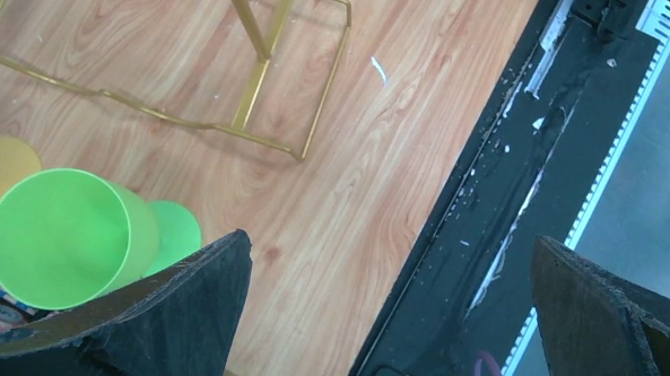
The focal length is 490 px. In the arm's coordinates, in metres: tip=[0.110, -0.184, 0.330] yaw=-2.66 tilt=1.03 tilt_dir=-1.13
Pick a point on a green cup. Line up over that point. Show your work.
Green cup: pixel (72, 237)
Spot straight below the gripper: (361, 251)
Error right in the picture ≈ -0.211 m
Error up in the picture ≈ 0.006 m
Picture right, in the arm's axes = (cos(yaw), sin(yaw)) = (cos(-2.66), sin(-2.66)) = (-0.886, -0.463)
Picture up, in the arm's axes = (-sin(yaw), cos(yaw)) = (0.463, -0.886)
Move = error right · picture right + error up · picture up = -0.211 · (-0.886, -0.463) + 0.006 · (0.463, -0.886) = (0.190, 0.092) m
Target = tip + move = (0.110, -0.184) + (0.190, 0.092) = (0.300, -0.092) m
Distance to move = √(0.190² + 0.092²) = 0.211 m
Lined up already (within 0.02 m)? 0.211 ≥ 0.02, so no
